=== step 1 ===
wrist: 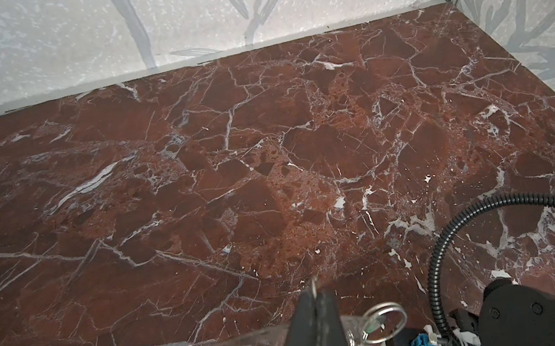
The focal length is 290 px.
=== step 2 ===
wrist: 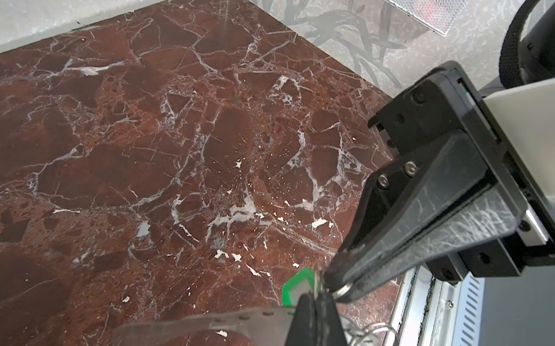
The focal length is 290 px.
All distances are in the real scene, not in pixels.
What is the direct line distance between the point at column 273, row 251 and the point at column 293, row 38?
52.0 cm.

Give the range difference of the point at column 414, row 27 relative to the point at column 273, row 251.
19.1 cm.

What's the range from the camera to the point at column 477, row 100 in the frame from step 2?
12.8 cm.

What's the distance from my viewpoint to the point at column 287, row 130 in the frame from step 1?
51.9 cm.

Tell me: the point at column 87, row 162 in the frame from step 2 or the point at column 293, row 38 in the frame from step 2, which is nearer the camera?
The point at column 87, row 162 in the frame from step 2.

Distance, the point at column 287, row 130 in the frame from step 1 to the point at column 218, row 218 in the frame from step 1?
18.1 cm.

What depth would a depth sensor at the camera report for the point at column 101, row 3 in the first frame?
50.4 cm.

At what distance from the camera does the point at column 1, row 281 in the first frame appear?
42.0 cm.

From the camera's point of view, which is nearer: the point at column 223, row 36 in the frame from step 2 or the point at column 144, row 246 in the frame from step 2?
The point at column 144, row 246 in the frame from step 2.

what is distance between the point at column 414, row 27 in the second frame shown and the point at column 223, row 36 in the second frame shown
44.3 cm.

